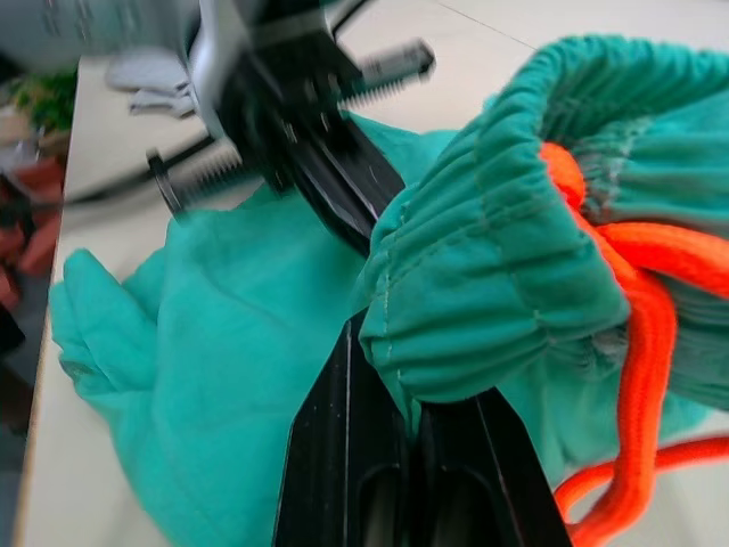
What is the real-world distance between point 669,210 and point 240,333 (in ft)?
0.41

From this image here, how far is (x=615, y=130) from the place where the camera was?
0.07 meters

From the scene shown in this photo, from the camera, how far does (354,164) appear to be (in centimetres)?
14.5

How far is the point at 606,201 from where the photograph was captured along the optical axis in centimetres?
6.5

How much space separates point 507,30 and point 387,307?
394mm

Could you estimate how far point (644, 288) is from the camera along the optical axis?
6.0cm

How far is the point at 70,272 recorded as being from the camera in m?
0.18

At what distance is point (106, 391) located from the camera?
0.16 m

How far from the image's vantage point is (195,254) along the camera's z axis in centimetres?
18.6

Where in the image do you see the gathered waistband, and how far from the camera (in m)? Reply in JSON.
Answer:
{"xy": [490, 274], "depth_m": 0.059}

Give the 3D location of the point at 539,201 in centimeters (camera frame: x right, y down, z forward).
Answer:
(2.2, -0.9, 5.5)

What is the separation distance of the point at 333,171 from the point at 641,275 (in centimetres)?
10.2

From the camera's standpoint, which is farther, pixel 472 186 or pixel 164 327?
pixel 164 327

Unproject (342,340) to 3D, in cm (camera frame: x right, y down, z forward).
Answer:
(-0.4, 1.1, 7.2)

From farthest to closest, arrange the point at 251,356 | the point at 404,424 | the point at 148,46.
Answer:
the point at 148,46 → the point at 251,356 → the point at 404,424

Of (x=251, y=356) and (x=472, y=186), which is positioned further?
(x=251, y=356)

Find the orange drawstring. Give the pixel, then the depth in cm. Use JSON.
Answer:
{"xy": [639, 299], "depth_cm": 6.0}

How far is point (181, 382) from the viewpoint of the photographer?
141 mm

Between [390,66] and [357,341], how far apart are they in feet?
0.42
